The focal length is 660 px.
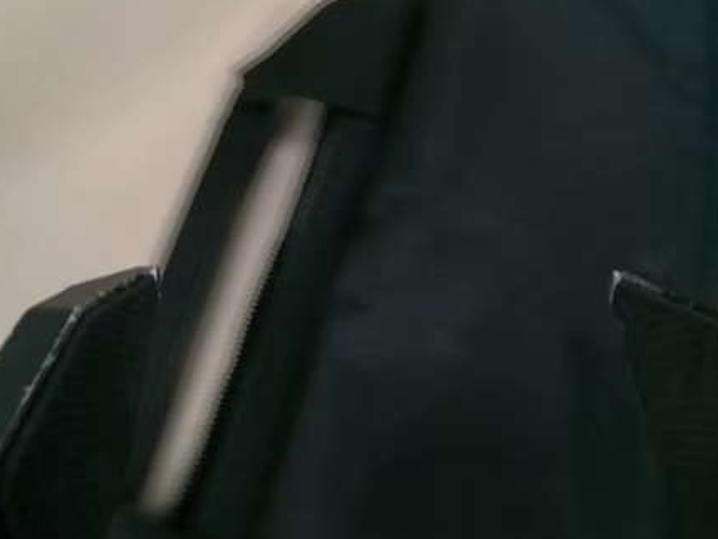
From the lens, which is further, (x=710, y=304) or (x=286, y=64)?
(x=286, y=64)

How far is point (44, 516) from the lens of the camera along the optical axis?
6.4 centimetres

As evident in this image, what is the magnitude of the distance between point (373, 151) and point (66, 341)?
106 millimetres

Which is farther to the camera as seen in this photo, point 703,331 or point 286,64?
point 286,64

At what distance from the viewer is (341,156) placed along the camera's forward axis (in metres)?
0.158

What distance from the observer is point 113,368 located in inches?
3.16

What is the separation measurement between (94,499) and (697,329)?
7.4 centimetres

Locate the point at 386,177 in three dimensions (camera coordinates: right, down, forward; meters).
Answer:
(0.007, -0.022, 0.161)

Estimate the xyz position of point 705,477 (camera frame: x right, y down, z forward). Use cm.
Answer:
(4.1, 2.5, 8.1)

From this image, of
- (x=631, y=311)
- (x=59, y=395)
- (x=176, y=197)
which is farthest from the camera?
(x=176, y=197)

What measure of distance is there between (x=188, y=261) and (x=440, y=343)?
5.8cm

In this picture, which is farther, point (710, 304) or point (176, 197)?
point (176, 197)

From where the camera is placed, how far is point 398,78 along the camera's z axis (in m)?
0.171

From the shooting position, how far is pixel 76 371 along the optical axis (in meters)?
0.069

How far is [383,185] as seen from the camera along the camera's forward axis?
160mm

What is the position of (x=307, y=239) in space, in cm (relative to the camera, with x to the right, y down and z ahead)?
(-1.2, -0.7, 15.1)

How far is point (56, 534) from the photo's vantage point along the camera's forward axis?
0.066 metres

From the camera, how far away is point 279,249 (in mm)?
149

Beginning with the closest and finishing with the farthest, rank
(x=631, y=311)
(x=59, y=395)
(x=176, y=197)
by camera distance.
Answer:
(x=59, y=395)
(x=631, y=311)
(x=176, y=197)

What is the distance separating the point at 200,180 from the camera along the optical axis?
0.152 meters

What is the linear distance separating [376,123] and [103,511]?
0.372 ft
